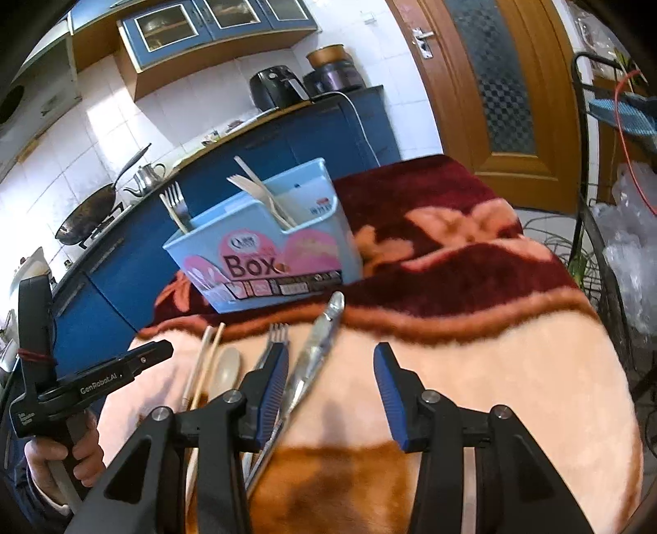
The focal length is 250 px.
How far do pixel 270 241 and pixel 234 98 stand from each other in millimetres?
1413

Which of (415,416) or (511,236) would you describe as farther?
(511,236)

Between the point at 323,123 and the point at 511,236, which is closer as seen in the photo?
the point at 511,236

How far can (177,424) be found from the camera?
0.213 feet

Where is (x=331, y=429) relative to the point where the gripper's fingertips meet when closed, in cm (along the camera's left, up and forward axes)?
(0.0, -5.3, 1.0)

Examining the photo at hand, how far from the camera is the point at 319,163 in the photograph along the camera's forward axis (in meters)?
0.21

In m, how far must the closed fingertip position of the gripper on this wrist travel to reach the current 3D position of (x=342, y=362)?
0.05

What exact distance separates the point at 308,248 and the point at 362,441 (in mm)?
156

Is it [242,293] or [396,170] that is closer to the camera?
[242,293]

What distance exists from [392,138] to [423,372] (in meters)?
1.53

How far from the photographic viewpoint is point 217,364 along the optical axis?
0.21m

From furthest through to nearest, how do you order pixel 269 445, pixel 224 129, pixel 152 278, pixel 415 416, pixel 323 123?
1. pixel 224 129
2. pixel 323 123
3. pixel 152 278
4. pixel 269 445
5. pixel 415 416

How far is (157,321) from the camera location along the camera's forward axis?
0.36m

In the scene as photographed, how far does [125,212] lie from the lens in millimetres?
529

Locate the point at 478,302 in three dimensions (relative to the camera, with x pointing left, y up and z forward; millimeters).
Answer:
(-109, -13, 162)

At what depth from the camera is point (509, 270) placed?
16.6cm

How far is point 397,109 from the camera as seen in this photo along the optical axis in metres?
1.17

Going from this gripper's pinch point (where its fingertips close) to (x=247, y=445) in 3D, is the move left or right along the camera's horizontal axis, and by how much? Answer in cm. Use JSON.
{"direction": "left", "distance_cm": 2.7}

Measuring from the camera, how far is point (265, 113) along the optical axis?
0.83m

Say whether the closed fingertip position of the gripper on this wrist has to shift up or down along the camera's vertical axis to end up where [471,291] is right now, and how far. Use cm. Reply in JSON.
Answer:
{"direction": "up", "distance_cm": 3.2}

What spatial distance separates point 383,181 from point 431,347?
1.060 ft

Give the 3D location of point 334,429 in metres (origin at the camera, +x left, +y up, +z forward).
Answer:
(-0.003, -0.089, 0.138)

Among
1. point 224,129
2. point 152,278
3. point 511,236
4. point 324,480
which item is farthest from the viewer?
point 224,129

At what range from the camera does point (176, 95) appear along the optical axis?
0.84 m

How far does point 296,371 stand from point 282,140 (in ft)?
3.04

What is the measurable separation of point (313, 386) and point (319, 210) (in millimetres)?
168

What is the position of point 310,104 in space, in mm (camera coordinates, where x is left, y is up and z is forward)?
(77, 742, 841)
